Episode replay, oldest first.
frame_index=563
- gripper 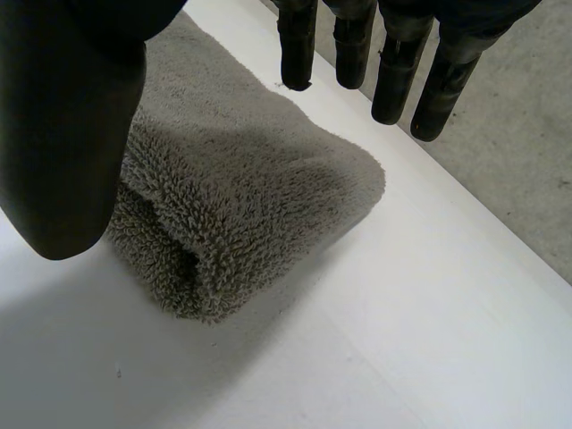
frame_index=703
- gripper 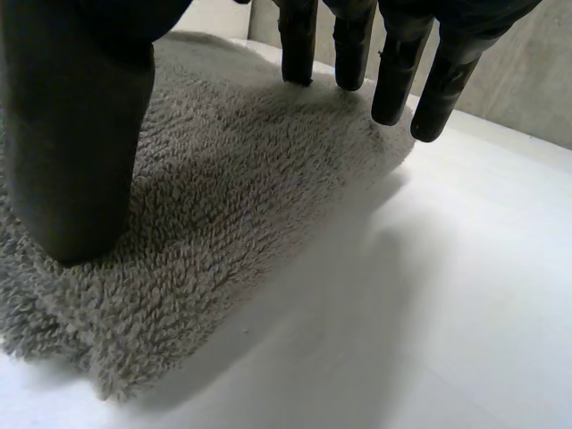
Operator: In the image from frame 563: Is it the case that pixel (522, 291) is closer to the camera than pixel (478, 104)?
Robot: Yes.
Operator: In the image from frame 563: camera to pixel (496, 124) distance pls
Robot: Around 0.582 m.
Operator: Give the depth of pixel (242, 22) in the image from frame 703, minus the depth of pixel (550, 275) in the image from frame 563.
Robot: 0.261 m.
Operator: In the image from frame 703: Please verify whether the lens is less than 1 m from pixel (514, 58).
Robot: Yes.
